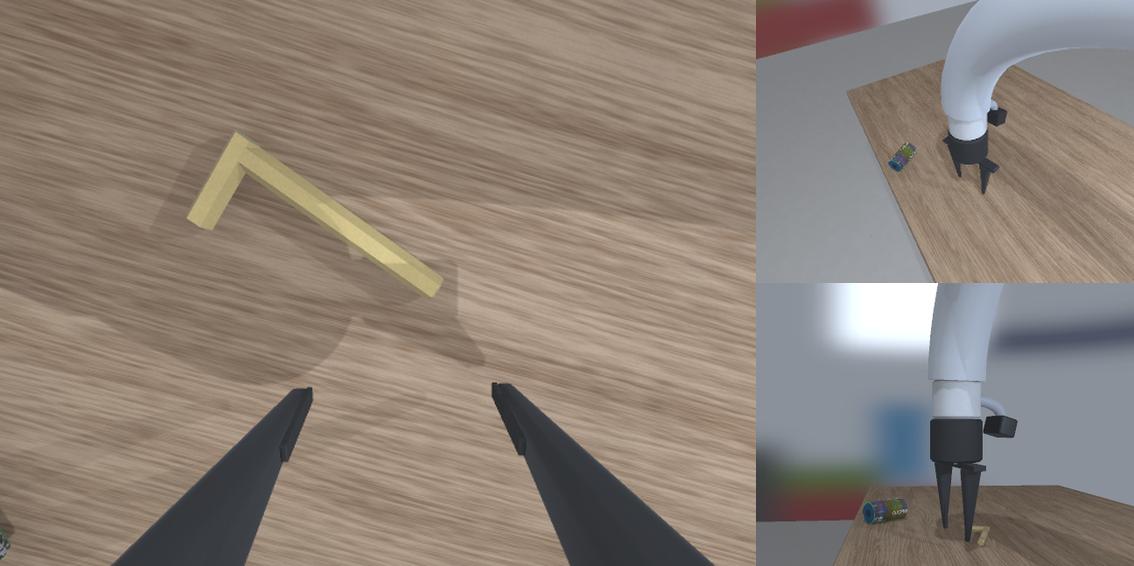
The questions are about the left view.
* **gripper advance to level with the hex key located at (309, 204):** 1 cm.
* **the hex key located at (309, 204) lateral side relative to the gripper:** Left.
